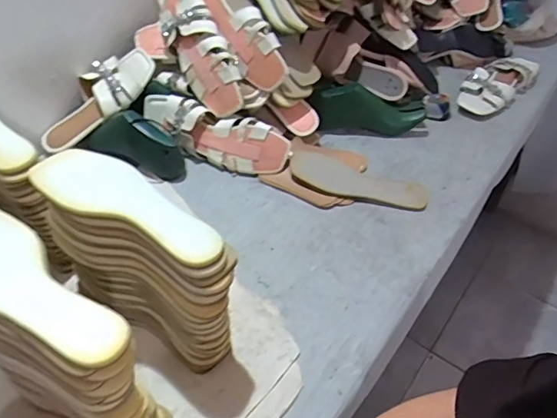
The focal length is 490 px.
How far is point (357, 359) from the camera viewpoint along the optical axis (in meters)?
0.64

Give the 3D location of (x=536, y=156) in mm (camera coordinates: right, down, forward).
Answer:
(730, -149, 1341)

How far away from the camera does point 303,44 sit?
2.856 feet

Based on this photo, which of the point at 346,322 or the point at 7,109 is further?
the point at 7,109

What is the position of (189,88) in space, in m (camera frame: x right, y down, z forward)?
(-0.157, -0.213, 0.888)

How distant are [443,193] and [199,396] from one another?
20.41 inches

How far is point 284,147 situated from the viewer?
0.85 metres

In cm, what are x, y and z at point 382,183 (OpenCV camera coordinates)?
(17.8, -4.4, 83.1)

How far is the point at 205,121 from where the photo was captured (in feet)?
2.87

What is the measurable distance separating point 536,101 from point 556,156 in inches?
13.69

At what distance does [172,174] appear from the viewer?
2.860 feet

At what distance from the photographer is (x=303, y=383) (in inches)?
24.15

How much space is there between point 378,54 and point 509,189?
29.63 inches

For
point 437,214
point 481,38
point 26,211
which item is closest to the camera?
point 26,211

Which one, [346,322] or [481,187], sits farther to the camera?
[481,187]

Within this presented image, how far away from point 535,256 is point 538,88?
0.76 m

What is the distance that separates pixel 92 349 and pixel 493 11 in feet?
3.20

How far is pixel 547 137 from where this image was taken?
1271mm

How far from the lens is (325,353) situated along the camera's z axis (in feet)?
2.11

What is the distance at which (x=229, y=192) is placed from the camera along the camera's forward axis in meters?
0.87

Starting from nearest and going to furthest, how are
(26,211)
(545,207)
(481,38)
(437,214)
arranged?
(26,211)
(437,214)
(481,38)
(545,207)

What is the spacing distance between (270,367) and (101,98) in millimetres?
551

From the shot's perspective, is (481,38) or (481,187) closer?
(481,187)
